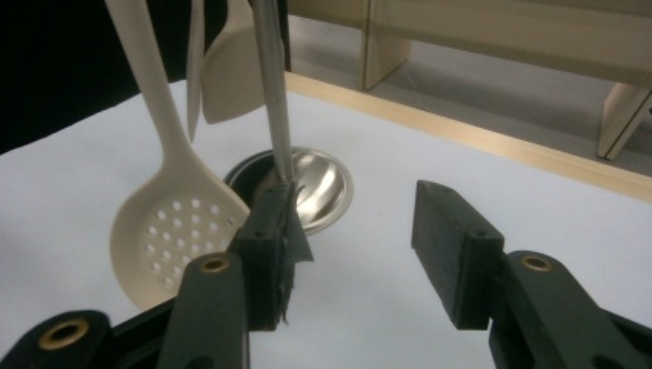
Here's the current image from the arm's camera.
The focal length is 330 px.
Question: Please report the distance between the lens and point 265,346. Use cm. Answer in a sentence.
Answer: Point 265,346 sits 24.7 cm from the camera.

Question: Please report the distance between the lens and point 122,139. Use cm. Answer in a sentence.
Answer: Point 122,139 sits 44.2 cm from the camera.

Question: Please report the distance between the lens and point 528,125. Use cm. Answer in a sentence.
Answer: Point 528,125 sits 161.8 cm from the camera.

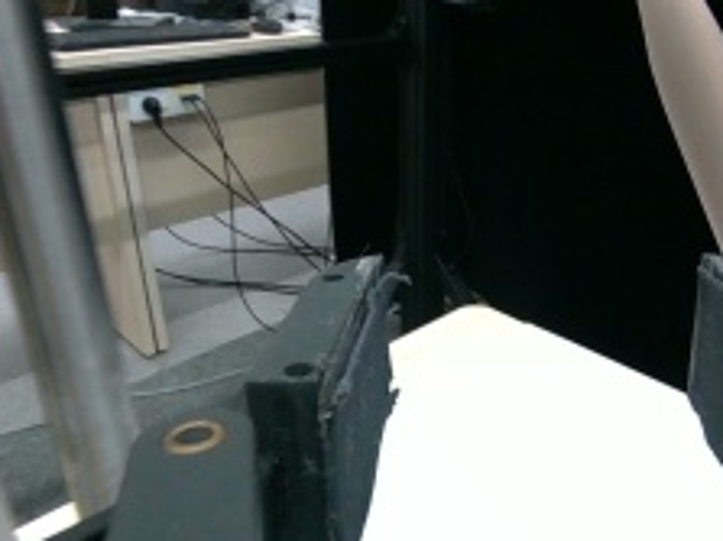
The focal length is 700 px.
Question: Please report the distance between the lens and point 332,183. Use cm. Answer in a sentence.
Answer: Point 332,183 sits 157.3 cm from the camera.

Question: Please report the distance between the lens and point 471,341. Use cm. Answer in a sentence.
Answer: Point 471,341 sits 63.5 cm from the camera.

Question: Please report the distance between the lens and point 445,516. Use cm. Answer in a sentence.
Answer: Point 445,516 sits 44.5 cm from the camera.

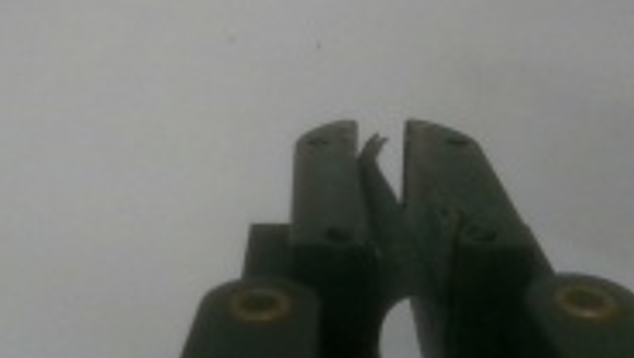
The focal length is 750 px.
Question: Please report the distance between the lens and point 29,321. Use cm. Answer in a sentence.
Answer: Point 29,321 sits 17.2 cm from the camera.

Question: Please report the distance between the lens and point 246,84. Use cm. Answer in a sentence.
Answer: Point 246,84 sits 16.7 cm from the camera.

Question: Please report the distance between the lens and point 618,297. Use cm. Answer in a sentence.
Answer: Point 618,297 sits 7.4 cm from the camera.

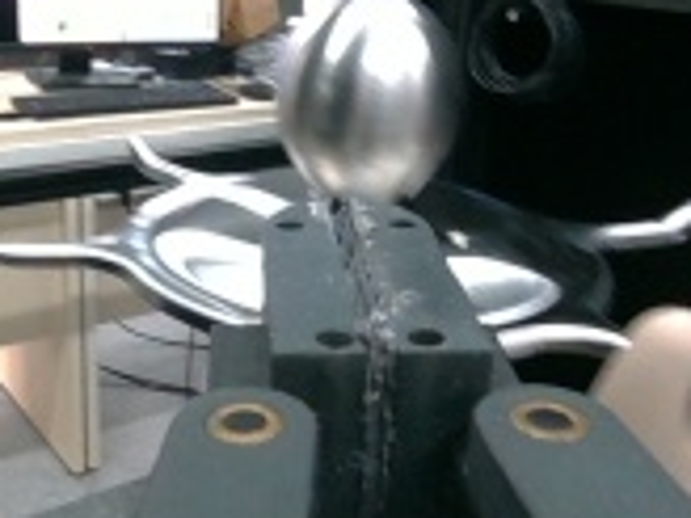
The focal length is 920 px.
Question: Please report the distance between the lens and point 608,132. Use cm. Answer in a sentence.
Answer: Point 608,132 sits 135.7 cm from the camera.

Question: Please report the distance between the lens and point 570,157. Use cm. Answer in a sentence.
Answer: Point 570,157 sits 141.1 cm from the camera.

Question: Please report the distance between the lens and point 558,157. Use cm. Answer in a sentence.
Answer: Point 558,157 sits 142.8 cm from the camera.

